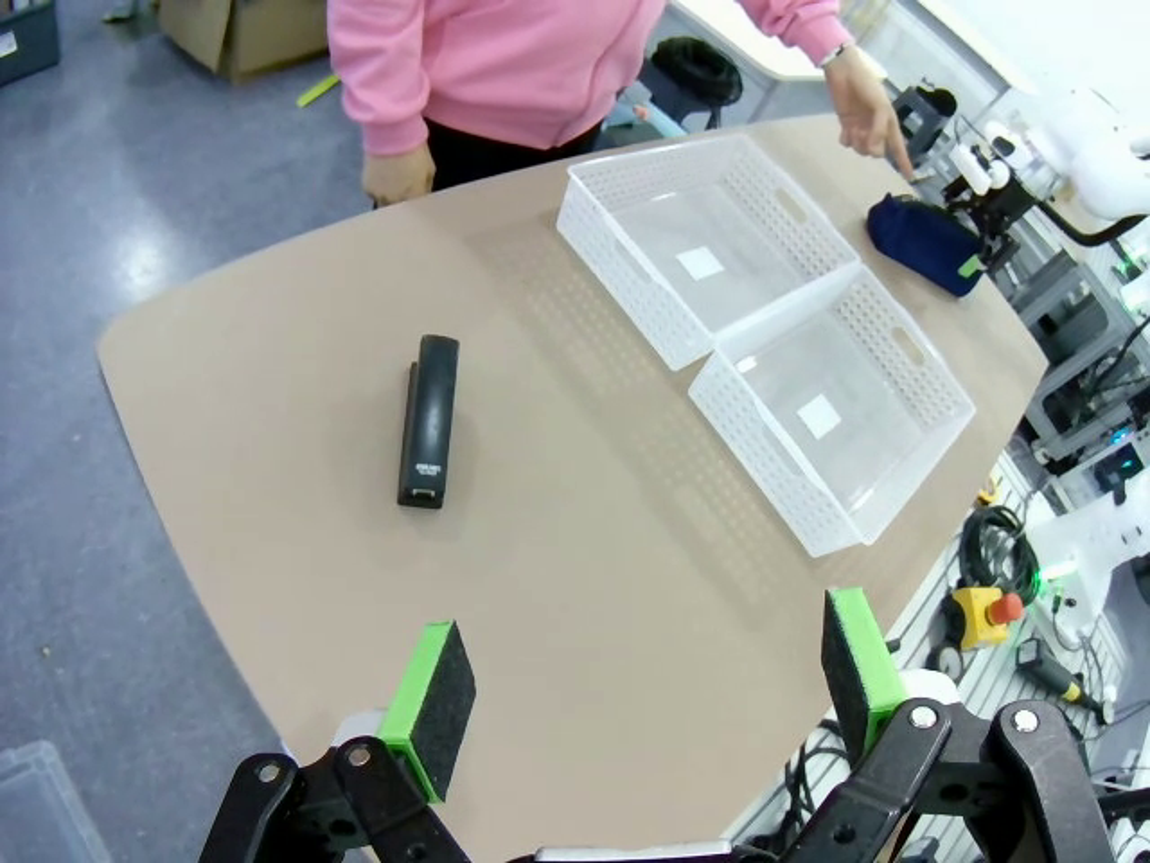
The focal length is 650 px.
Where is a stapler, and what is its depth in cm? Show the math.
Position in the image: (430, 418)
Endpoints: (419, 505), (437, 336)
Span in pixels = sqrt((437 - 419)**2 + (505 - 336)**2) = 170 px
Actual span ~ 12.0 cm
Distance from the camera = focal length * actual span / span in pixels = 650 * 12.0 / 170 = 45.9 cm
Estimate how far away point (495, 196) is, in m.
0.621
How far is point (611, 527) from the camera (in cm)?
50.3
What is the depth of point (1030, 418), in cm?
226.4
